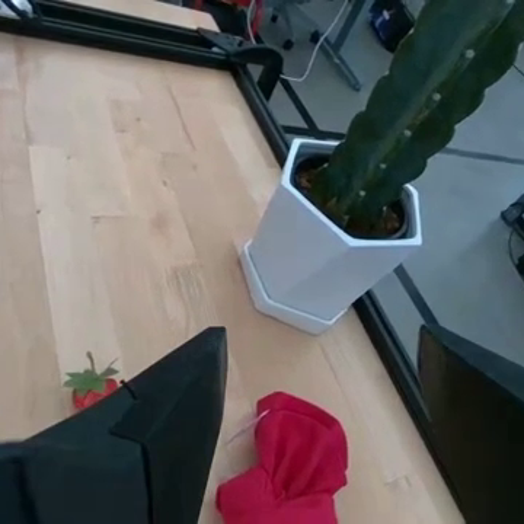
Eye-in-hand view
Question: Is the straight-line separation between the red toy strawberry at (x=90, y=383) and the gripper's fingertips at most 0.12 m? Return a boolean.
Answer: false

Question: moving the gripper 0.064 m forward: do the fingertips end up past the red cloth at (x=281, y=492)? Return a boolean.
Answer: false

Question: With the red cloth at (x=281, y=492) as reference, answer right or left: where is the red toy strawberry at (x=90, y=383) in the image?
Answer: left

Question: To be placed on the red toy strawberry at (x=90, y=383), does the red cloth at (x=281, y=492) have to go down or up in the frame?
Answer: up

